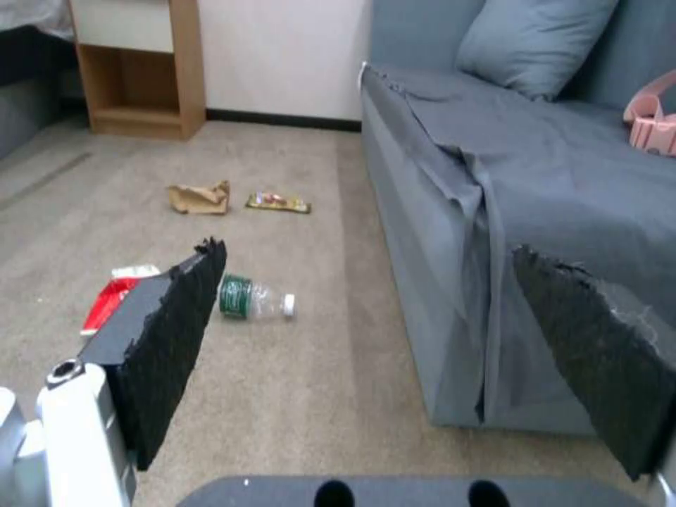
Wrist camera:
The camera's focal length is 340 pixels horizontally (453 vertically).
Operator: Need depth of the bottle at (254, 299) from the camera. A rough figure will do.
Robot: ~695 mm
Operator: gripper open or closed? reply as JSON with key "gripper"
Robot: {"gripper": "open"}
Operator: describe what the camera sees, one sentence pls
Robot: A gripper's two dark, worn pads frame a beige floor with a plastic bottle and some litter on it, next to a grey fabric-covered sofa, with a small wooden cabinet at the back.
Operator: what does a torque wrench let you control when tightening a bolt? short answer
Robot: How much torque is applied
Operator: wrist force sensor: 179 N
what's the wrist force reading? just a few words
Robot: 179 N
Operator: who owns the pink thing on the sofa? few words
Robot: Can't tell from a photo
